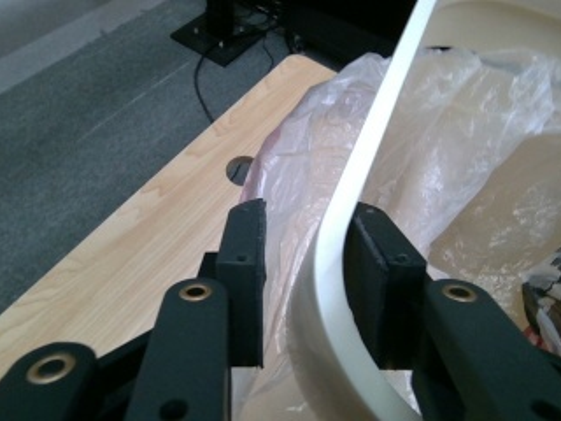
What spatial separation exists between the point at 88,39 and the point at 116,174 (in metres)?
0.739

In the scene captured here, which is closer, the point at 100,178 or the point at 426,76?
the point at 426,76

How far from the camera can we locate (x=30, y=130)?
1305 millimetres

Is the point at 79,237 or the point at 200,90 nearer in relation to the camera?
the point at 79,237

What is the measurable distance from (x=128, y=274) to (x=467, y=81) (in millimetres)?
369

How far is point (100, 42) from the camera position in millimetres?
1576

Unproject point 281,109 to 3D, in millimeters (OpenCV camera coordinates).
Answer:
(1, -150, 565)

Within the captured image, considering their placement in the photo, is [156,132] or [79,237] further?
[156,132]

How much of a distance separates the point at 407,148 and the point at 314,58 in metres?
1.573

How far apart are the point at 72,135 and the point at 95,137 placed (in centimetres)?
8.0

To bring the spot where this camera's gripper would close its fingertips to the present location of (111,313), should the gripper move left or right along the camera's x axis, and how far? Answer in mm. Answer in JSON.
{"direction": "left", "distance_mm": 182}

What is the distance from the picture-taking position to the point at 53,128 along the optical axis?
4.326 feet

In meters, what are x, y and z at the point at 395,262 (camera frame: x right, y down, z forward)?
(0.022, 0.010, 0.075)

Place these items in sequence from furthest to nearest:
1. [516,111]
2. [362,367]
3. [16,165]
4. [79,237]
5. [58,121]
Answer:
[58,121]
[16,165]
[79,237]
[516,111]
[362,367]

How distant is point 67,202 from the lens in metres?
1.179

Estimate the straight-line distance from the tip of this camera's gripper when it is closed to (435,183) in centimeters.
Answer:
9.8

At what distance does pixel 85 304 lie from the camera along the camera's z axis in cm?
39.0

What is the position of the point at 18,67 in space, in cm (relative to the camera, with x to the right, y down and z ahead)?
(-103.1, -56.2, 145.6)

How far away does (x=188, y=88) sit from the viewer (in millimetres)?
1487

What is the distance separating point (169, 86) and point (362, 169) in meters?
1.537

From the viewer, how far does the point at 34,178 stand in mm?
1210

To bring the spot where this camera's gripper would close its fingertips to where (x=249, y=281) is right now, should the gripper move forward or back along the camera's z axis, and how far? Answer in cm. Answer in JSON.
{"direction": "back", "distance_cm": 3.9}

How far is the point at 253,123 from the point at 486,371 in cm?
51.8

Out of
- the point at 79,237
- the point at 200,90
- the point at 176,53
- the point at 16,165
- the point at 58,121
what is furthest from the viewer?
the point at 176,53

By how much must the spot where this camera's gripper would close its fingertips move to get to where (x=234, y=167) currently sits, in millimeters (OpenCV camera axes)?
(-68, -64, 388)

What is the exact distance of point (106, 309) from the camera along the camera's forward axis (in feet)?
1.278

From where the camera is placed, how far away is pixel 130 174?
1.257 meters
